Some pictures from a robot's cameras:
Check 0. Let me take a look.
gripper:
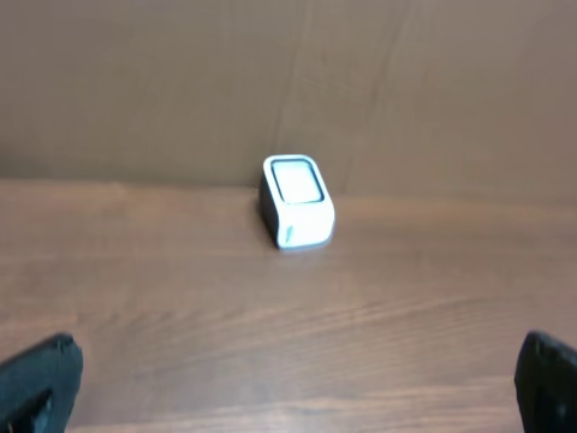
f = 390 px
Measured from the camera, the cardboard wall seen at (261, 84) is 22 in away.
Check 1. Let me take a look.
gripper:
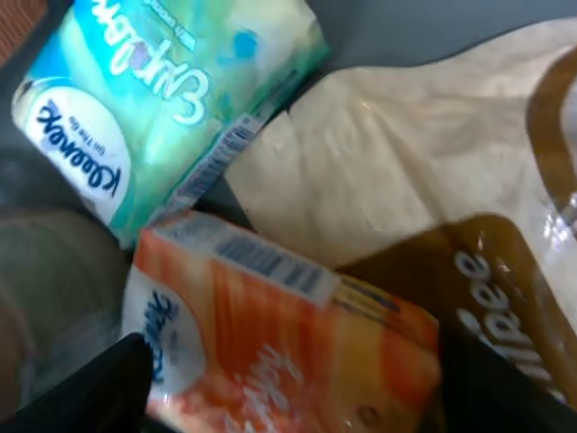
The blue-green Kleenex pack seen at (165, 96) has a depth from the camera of 4 in.
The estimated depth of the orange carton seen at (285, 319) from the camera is 3 in.
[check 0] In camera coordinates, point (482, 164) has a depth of 29 in.
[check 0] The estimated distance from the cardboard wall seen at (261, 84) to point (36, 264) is 15 in.
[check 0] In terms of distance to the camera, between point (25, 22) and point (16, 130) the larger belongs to point (16, 130).
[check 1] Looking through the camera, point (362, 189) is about 4 in away.
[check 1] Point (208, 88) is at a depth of 4 in.
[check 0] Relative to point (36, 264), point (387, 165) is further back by 9 in.
